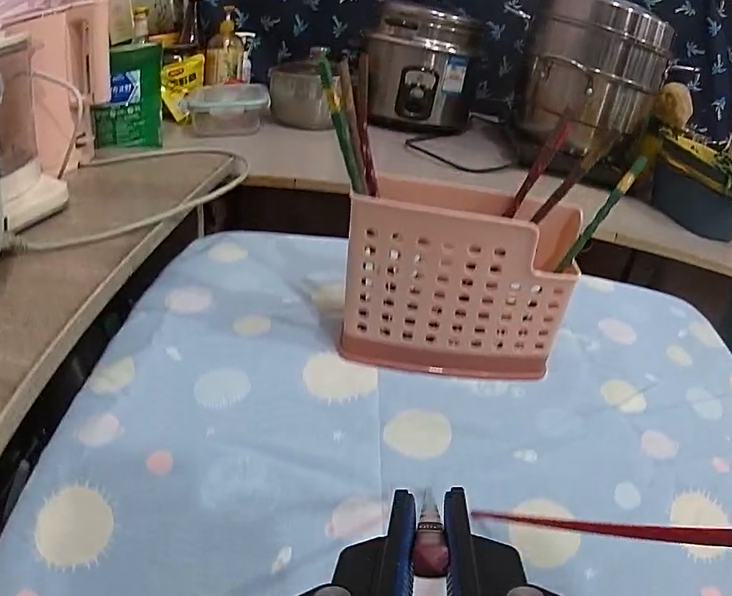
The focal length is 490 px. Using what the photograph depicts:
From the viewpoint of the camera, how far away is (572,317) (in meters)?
0.504

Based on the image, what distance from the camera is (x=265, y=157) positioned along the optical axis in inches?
29.19

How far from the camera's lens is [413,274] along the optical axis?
370 millimetres

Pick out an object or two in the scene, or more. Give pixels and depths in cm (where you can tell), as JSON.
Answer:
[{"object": "pink perforated holder", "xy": [456, 284], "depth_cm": 36.7}, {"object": "worktop", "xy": [236, 432], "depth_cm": 33.9}, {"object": "brighter red chopstick", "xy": [628, 529]}]

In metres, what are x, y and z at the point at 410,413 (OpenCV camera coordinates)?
(0.033, 0.088, 0.368)

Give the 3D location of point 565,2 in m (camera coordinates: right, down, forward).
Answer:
(0.325, -0.544, 0.712)

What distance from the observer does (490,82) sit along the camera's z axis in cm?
113.5

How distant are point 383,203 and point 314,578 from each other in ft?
0.816

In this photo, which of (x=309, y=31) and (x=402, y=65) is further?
(x=309, y=31)

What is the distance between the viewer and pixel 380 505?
0.297 m

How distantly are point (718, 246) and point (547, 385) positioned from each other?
0.615m

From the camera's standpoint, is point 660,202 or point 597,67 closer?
point 597,67

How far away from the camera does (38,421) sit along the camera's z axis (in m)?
0.331

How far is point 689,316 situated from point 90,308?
676 mm

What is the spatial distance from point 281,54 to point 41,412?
43.18 inches

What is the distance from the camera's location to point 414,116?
2.980 ft

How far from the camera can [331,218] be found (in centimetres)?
71.6

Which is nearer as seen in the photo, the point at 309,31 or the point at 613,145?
the point at 613,145
